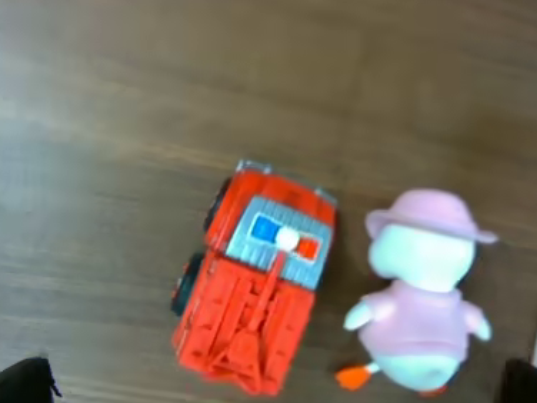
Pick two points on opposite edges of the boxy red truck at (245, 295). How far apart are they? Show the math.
Real span ≈ 9.5 cm
Endpoints: (212, 379), (292, 181)
Apparent span = √((292 - 212)² + (379 - 181)²) = 214 px
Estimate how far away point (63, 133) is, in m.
0.240
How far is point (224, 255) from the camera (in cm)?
19.1
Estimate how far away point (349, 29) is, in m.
0.270
